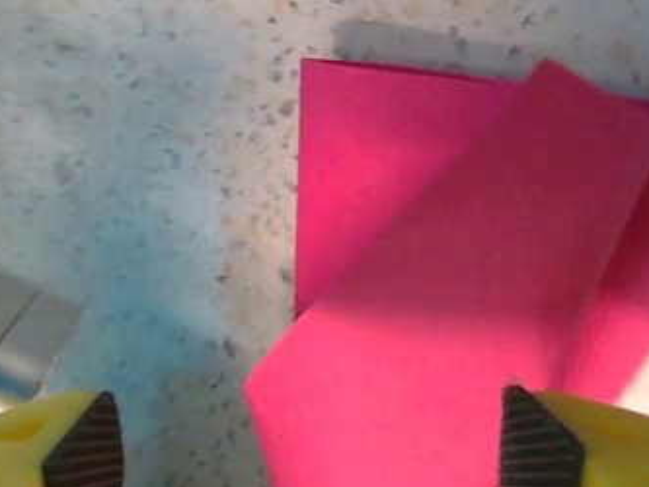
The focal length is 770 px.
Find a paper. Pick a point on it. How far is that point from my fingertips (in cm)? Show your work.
Where the fingertips would meet: at (312, 429), depth ≈ 9.3 cm
Paper: at (373, 402), depth ≈ 14.2 cm
Forward = object depth − fingertip depth = 14.2 − 9.3 = 4.9 cm
Right of the fingertips ≈ 1.2 cm
Down from the fingertips ≈ 1.3 cm
Total distance = √(forward² + right² + down²) = √(4.9² + 1.2² + 1.3²) = 5.2 cm
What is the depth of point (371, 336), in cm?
13.9
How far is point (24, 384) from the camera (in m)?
0.125
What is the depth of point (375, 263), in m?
0.138
